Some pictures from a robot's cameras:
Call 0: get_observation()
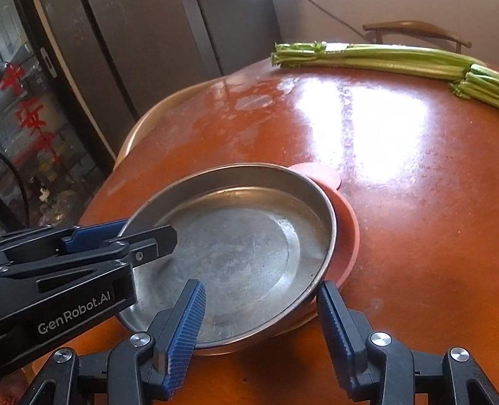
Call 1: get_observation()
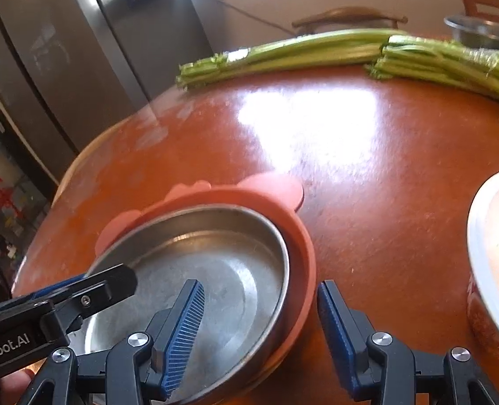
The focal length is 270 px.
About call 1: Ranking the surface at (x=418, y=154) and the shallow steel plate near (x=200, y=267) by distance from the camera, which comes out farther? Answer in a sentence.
I'd go with the surface at (x=418, y=154).

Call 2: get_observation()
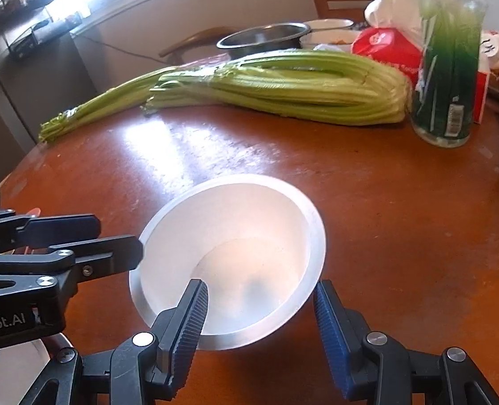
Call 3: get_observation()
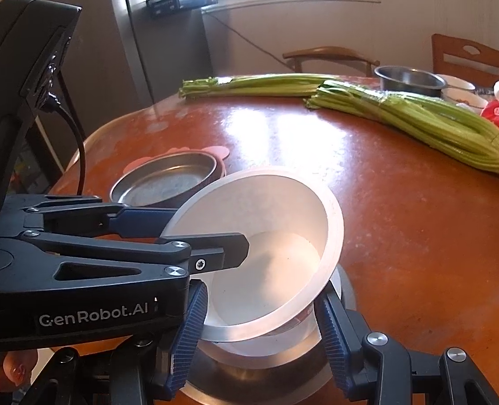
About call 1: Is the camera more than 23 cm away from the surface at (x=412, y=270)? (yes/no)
No

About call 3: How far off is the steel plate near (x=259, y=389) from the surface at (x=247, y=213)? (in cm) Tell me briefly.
Around 11.1 cm.

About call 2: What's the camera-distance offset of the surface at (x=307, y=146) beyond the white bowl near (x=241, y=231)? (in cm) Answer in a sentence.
Depth difference is 8.3 cm.

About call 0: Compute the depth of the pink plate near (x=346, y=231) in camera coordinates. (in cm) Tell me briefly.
Around 15.7 cm.

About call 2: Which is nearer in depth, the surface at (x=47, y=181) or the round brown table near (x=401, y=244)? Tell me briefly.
the round brown table near (x=401, y=244)

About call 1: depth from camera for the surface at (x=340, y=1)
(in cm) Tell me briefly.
Roughly 89.2 cm from the viewpoint.

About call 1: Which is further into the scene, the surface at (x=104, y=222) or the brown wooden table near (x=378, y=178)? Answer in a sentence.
It's the surface at (x=104, y=222).

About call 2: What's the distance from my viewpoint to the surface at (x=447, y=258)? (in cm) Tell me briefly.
Roughly 15.0 cm from the viewpoint.

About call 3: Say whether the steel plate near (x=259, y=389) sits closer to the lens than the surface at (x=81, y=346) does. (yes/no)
Yes

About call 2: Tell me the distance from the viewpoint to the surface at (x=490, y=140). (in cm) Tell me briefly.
Close to 21.3 cm.

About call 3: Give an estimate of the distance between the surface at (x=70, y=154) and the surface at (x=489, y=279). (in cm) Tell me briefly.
About 178.5 cm.

